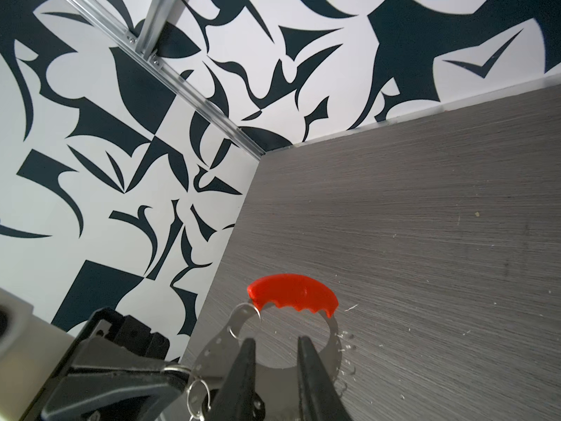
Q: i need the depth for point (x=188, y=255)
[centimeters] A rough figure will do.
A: 69 cm
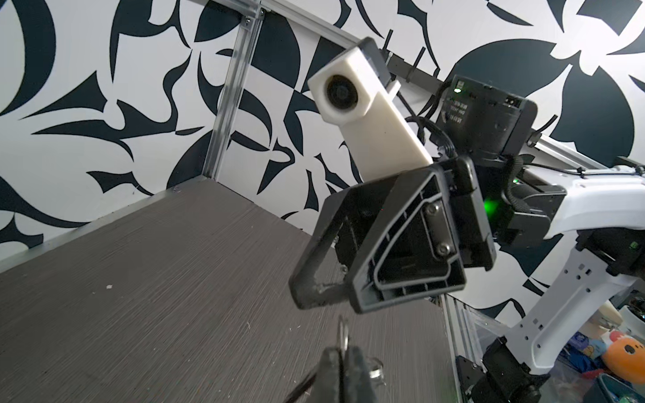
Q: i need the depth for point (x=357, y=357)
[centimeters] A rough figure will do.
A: 9 cm
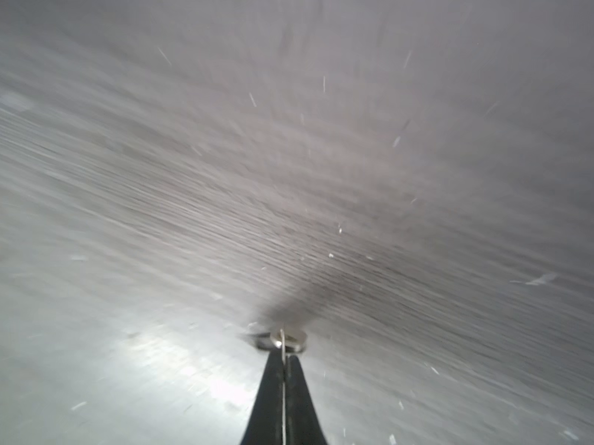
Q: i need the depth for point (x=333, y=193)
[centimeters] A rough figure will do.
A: 15 cm
